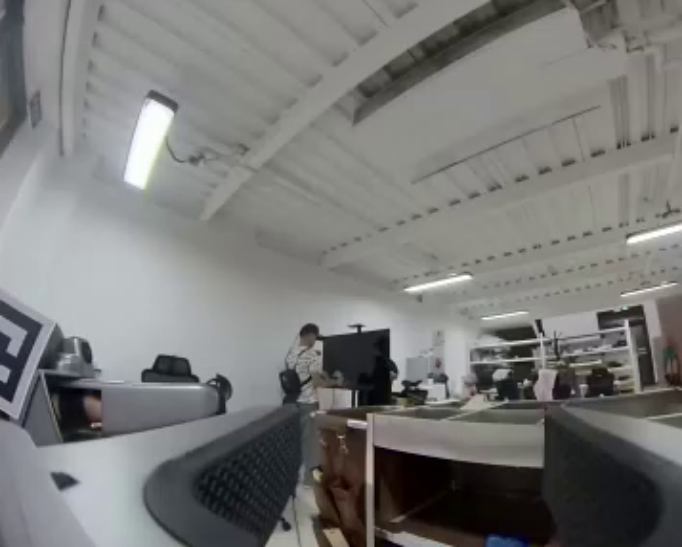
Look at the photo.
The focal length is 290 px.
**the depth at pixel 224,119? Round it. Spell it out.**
Two hundred seventeen centimetres

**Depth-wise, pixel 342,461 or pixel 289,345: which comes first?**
Pixel 342,461

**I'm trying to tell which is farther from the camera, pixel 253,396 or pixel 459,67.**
Pixel 253,396

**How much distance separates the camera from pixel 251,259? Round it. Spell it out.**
Three hundred eighty-eight centimetres

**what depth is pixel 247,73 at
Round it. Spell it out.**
One hundred seventy-five centimetres

